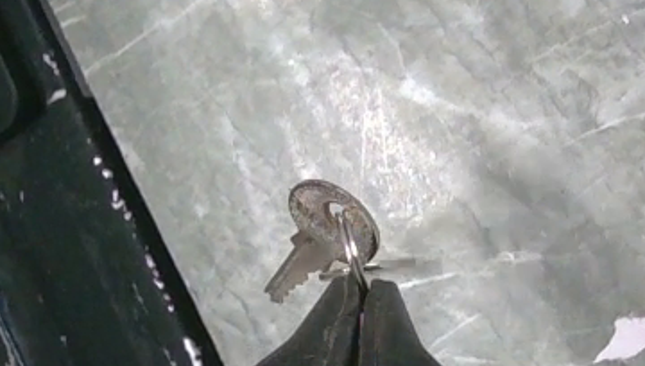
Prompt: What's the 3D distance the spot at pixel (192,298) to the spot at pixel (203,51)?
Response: Close to 7.5 centimeters.

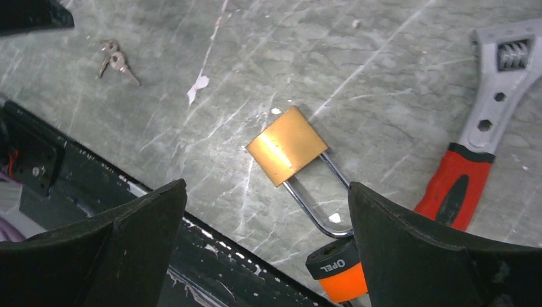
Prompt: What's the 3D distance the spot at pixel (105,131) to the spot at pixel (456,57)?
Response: Close to 34.4 centimeters.

